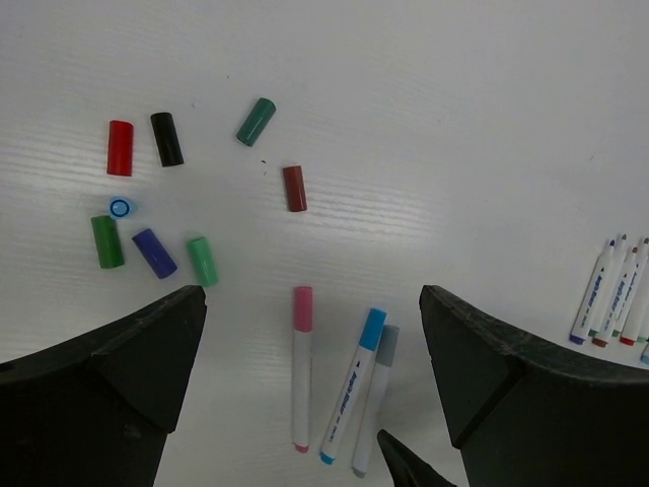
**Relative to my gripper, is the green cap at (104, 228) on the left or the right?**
left

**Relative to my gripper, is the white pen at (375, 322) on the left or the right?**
right

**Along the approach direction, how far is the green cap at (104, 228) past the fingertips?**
6.8 centimetres

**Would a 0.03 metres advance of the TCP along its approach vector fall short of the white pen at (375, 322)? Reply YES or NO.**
YES

